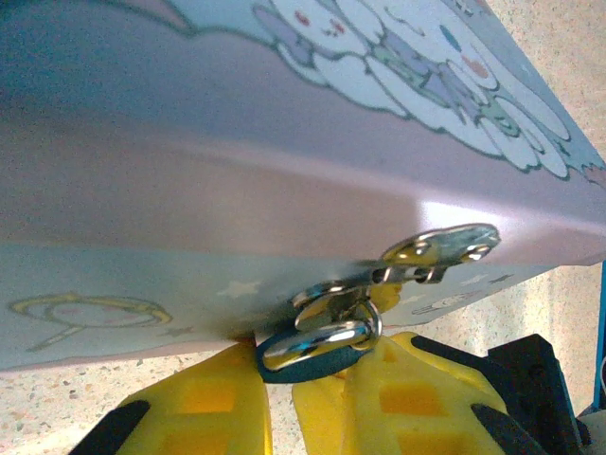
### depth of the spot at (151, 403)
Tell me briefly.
Its depth is about 6 centimetres.

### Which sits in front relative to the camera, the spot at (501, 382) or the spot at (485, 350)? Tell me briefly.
the spot at (501, 382)

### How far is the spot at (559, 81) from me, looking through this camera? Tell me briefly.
Looks like 38 centimetres.

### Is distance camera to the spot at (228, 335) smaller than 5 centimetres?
No

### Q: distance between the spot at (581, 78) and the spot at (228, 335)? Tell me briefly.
Roughly 51 centimetres.

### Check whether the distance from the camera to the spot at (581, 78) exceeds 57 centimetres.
No

